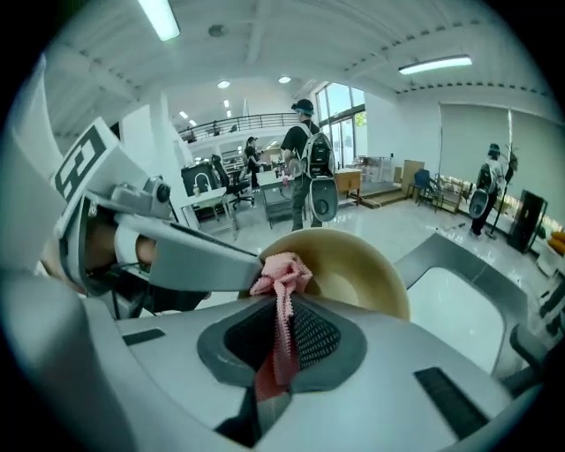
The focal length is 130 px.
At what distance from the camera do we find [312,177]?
1286mm

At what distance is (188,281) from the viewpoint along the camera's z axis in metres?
0.07

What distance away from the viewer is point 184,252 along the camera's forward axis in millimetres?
64

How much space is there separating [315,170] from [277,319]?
1.39 meters

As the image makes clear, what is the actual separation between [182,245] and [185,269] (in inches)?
0.57

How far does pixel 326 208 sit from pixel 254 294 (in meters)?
1.31

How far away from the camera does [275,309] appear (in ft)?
0.25

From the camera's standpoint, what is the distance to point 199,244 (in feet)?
0.23

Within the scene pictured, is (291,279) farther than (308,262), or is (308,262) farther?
(308,262)

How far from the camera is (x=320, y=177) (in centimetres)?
126.9

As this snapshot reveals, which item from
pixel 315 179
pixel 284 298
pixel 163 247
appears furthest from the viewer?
pixel 315 179

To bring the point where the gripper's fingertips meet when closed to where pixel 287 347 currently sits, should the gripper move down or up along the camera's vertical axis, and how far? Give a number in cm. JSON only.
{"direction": "down", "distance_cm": 2.2}

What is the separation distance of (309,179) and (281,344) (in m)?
1.45

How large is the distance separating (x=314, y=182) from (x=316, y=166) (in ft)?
0.54

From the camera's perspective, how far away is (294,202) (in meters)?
1.61

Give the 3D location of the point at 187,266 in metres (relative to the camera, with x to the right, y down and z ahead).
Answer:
(-0.057, 0.023, 0.065)

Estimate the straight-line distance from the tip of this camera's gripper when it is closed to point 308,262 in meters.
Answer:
0.04

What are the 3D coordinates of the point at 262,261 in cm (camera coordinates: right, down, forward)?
(-2.0, 3.0, 11.2)

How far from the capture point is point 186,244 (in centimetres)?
6.4

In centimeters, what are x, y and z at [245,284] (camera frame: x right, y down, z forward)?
(-3.0, 4.3, 9.2)

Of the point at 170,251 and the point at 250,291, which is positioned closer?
the point at 170,251

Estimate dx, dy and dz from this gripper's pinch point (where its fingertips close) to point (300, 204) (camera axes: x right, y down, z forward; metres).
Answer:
(0.189, -0.326, 1.498)

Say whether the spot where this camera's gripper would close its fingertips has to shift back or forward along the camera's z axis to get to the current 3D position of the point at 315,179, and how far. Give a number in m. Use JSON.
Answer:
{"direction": "forward", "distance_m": 1.159}

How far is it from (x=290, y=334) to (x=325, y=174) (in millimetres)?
1425

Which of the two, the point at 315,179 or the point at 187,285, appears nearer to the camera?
the point at 187,285

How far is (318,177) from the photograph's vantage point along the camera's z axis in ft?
4.19

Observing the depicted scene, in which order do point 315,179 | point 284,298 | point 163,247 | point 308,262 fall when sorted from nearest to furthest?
point 163,247
point 284,298
point 308,262
point 315,179
